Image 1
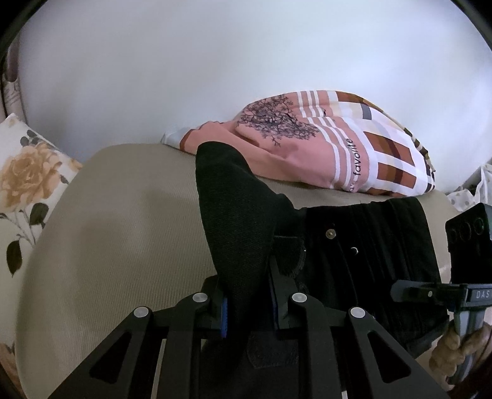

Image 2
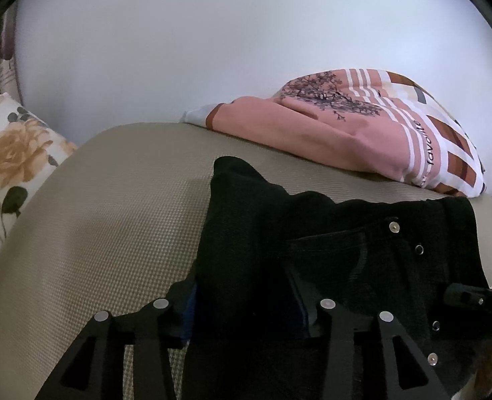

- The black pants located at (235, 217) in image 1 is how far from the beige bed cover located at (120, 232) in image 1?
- 8.6 in
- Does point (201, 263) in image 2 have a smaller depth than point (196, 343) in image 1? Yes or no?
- No
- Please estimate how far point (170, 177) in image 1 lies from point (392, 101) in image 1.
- 24.1 in
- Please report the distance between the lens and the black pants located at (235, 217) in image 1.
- 4.1 in
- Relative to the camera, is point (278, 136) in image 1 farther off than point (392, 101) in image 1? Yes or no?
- No
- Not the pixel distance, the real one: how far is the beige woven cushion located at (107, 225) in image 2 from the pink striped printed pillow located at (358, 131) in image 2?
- 11.5 in
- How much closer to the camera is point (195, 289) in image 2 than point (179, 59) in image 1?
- 9.7 in
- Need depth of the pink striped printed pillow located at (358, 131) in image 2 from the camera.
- 8.4 in
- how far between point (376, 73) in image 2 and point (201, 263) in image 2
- 18.3 in
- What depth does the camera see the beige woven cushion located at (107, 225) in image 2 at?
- 6.5 in
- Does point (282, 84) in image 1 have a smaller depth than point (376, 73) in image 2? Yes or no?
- No
